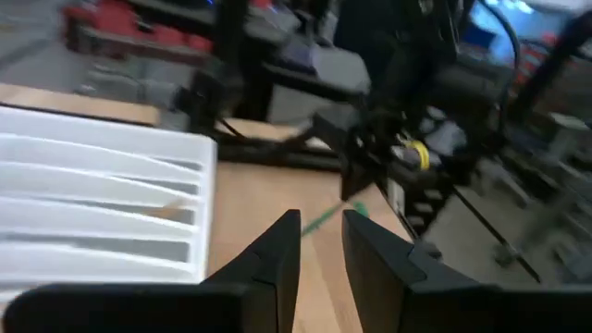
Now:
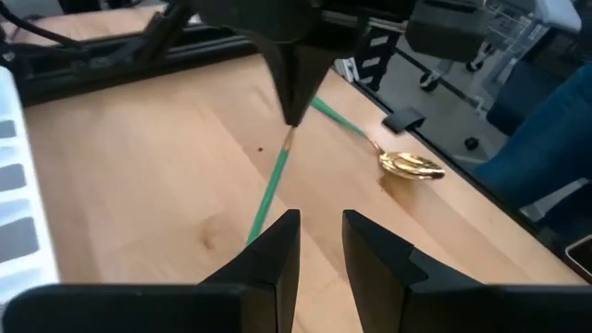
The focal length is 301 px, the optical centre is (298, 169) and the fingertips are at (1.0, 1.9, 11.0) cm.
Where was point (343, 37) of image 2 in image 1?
[375, 166]
